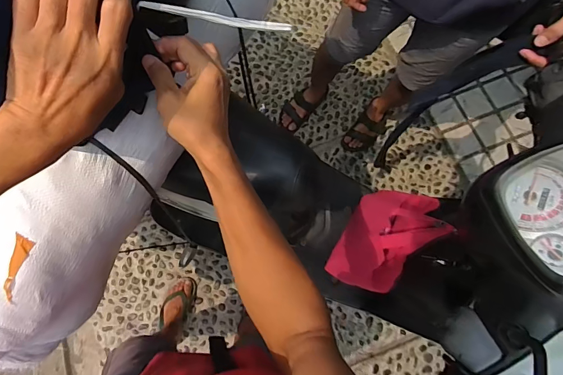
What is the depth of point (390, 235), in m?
0.807
